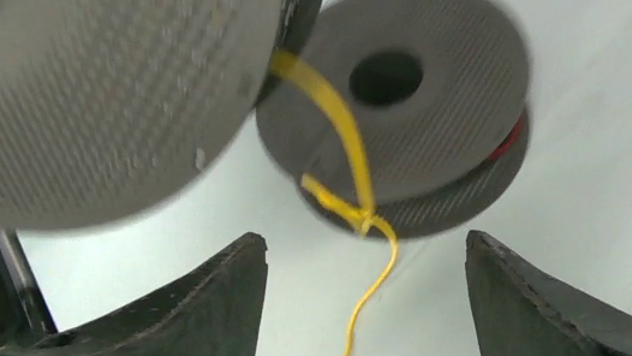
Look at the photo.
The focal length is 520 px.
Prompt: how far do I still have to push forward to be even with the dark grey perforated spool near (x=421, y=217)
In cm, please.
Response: About 12.8cm, forward only.

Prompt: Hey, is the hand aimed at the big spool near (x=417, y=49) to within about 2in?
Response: No.

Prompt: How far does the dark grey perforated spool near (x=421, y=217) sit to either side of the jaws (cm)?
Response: From here, 3.8cm right.

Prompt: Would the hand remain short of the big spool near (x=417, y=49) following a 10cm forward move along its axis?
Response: Yes.

